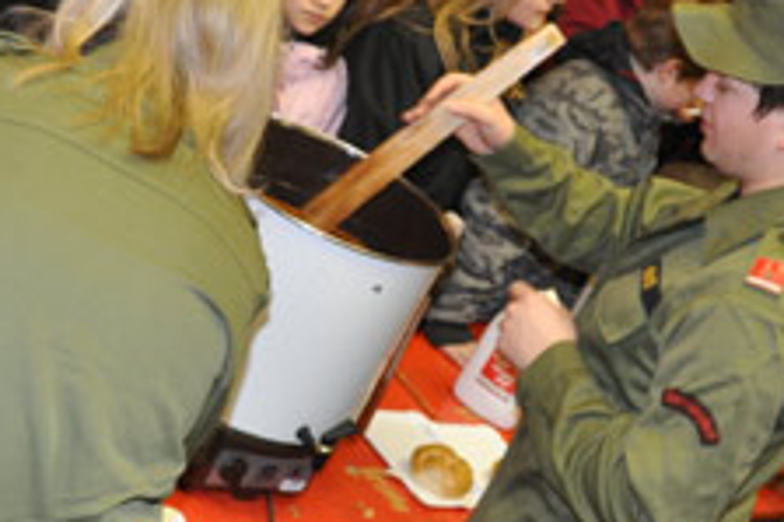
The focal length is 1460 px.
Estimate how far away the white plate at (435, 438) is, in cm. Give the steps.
Opposite edges: (364, 430), (503, 457)
Actual size ≈ 28.9 cm
Size in the image = √((503 - 364)² + (457 - 430)²) = 142 px
Distance from the camera = focal length × actual size / size in the image = 1460 × 28.9 / 142 = 297.1 cm
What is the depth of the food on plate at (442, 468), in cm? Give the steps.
Opposite edges: (408, 471), (473, 471)
Actual size ≈ 12.5 cm
Size in the image = 473 - 408 = 65 px
Distance from the camera = focal length × actual size / size in the image = 1460 × 12.5 / 65 = 280.8 cm
